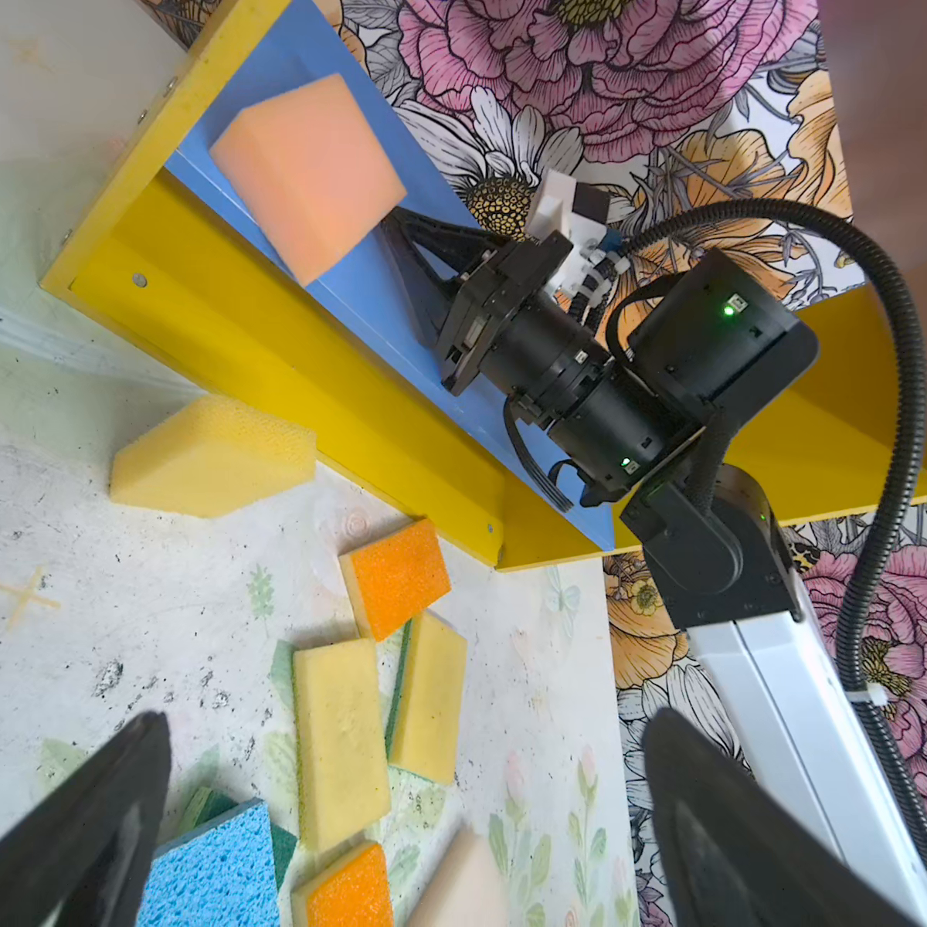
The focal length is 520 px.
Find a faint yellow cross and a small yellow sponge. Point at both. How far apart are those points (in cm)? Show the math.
Faint yellow cross: at (24, 593), depth ≈ 26.5 cm
Small yellow sponge: at (225, 455), depth ≈ 25.4 cm
Offset in the image plane ≈ 12.5 cm
Depth offset = 26.5 - 25.4 = 1.1 cm
Straight-line distance = √(offset in the image plane² + depth offset²) = √(12.5² + 1.1²) = 12.5 cm
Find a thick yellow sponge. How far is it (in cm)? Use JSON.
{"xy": [338, 712], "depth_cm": 37.0}
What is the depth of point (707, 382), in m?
0.26
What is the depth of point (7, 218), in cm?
30.4
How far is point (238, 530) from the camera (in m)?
0.37
